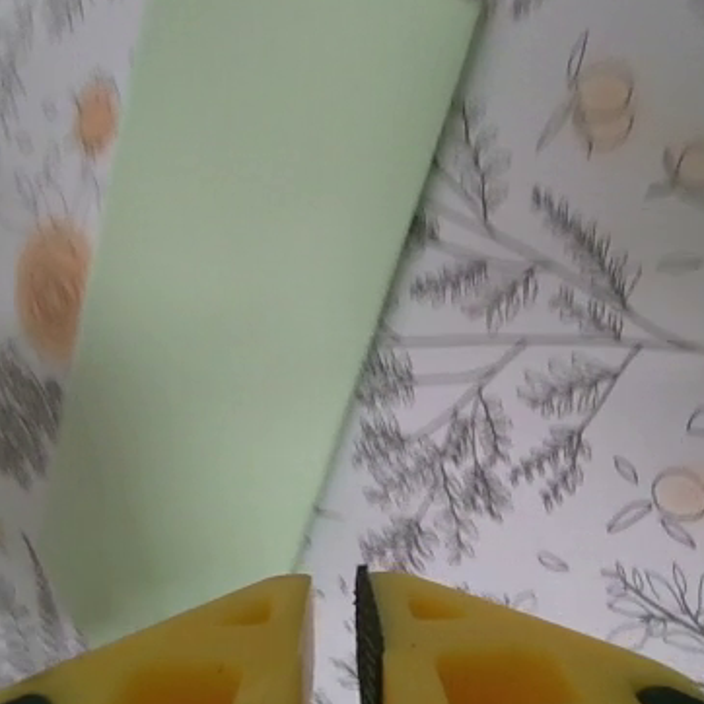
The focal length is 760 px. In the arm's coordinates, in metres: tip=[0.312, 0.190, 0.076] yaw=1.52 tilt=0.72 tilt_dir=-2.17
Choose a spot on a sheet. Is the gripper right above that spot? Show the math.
Sheet: pixel (646, 422)
Going straight down, the gripper lands at: (536, 479)
Gap right in the picture ≈ 0.019 m
Gap up in the picture ≈ 0.013 m
Picture right, in the arm's axes = (cos(yaw), sin(yaw)) = (cos(1.52), sin(1.52)) = (0.051, 0.999)
Picture up, in the arm's axes = (-sin(yaw), cos(yaw)) = (-0.999, 0.051)
Move = gap right × picture right + gap up × picture up = 0.019 × (0.051, 0.999) + 0.013 × (-0.999, 0.051) = (-0.012, 0.020) m
New position = tip + move = (0.312, 0.190) + (-0.012, 0.020) = (0.300, 0.210) m
Distance to move = √((-0.012)² + 0.020²) = 0.023 m
Lined up (within 0.02 m)? 0.023 ≥ 0.02, so no
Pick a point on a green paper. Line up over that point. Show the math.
Green paper: pixel (292, 82)
Going straight down, the gripper lands at: (536, 479)
Gap right in the picture ≈ -0.054 m
Gap up in the picture ≈ 0.081 m
Picture right, in the arm's axes = (cos(yaw), sin(yaw)) = (cos(1.52), sin(1.52)) = (0.051, 0.999)
Picture up, in the arm's axes = (-sin(yaw), cos(yaw)) = (-0.999, 0.051)
Move = gap right × picture right + gap up × picture up = -0.054 × (0.051, 0.999) + 0.081 × (-0.999, 0.051) = (-0.084, -0.050) m
New position = tip + move = (0.312, 0.190) + (-0.084, -0.050) = (0.228, 0.140) m
Distance to move = √((-0.084)² + (-0.050)²) = 0.098 m
Already lined up (within 0.02 m)? 0.098 ≥ 0.02, so no
